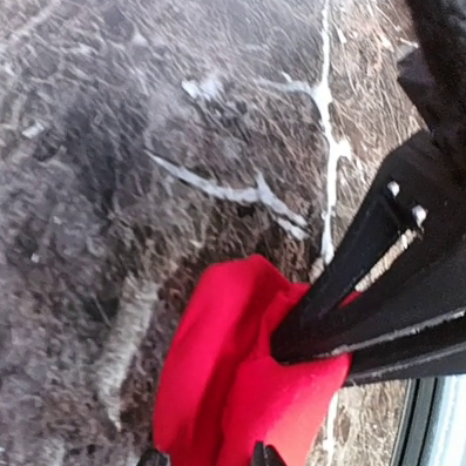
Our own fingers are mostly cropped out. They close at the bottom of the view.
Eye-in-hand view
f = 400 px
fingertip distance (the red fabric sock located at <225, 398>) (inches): 1.0
